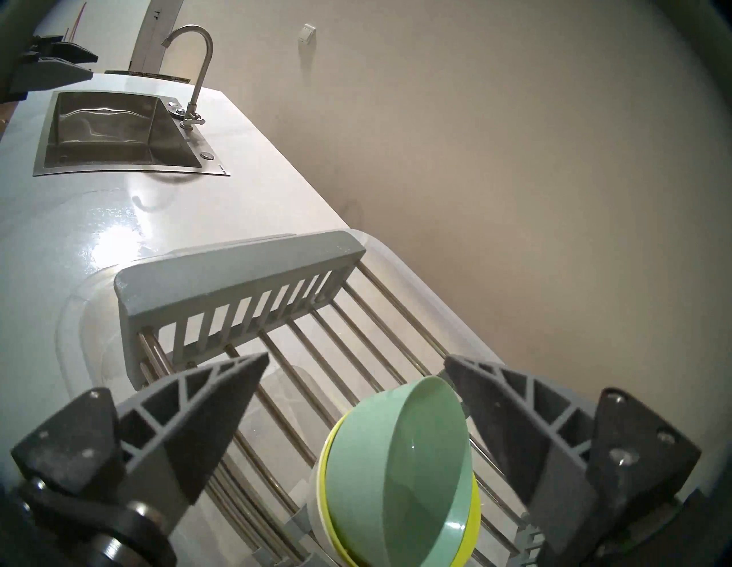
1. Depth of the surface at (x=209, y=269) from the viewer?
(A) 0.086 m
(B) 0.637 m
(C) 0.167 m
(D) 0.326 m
C
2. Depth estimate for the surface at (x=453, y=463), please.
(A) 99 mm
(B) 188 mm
B
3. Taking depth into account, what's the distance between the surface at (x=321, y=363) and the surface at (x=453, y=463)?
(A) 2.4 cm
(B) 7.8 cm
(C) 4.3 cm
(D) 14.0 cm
D
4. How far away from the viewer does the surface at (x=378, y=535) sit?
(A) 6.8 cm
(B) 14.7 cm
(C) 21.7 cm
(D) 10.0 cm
D
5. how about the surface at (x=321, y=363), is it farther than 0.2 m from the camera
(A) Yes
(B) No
A
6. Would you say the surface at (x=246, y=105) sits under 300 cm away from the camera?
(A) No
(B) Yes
B
